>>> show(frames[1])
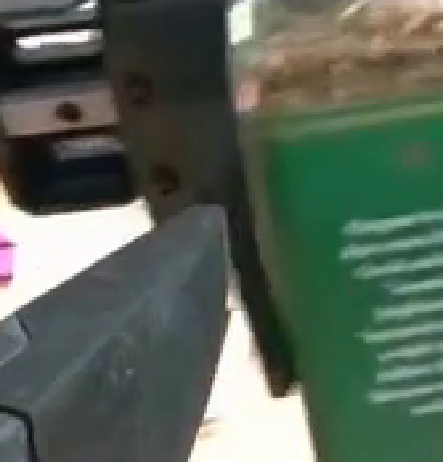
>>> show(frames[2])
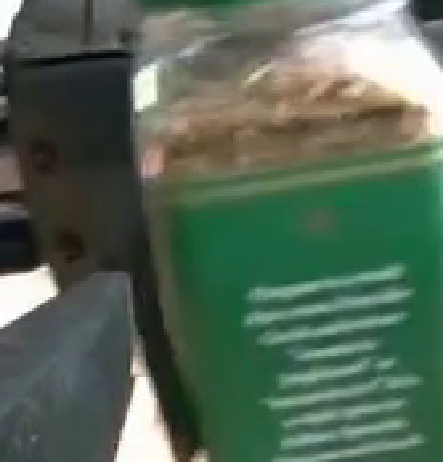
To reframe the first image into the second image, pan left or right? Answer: right
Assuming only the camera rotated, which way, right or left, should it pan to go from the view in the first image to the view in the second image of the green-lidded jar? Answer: right
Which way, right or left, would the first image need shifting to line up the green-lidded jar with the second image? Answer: left
